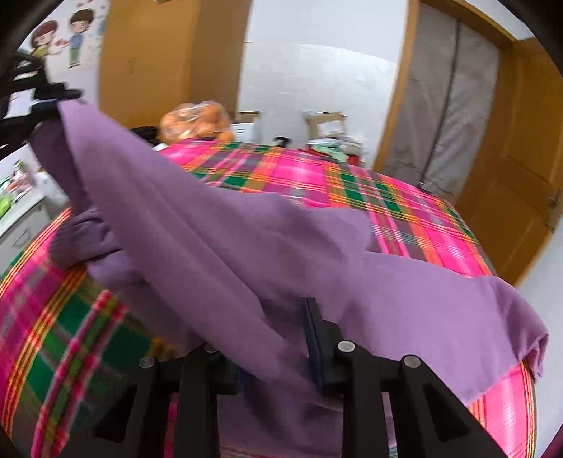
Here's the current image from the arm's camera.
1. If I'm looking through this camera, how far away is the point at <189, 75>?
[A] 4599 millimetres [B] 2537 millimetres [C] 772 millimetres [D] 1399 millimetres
C
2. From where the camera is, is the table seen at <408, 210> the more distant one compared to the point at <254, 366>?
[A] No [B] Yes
B
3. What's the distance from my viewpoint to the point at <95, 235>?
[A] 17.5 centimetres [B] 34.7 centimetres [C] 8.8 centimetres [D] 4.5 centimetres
A
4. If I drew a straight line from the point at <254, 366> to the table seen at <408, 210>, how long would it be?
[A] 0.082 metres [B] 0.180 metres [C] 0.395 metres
C
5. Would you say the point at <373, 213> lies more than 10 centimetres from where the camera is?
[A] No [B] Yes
B
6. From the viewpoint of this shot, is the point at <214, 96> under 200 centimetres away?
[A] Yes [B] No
A
